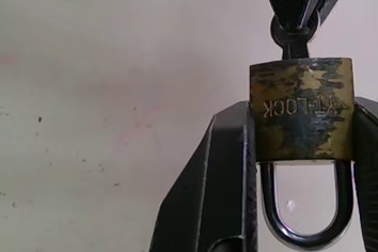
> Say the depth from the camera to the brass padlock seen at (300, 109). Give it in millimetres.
Around 90mm.
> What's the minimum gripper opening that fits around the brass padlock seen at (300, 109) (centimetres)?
Just about 2.2cm.
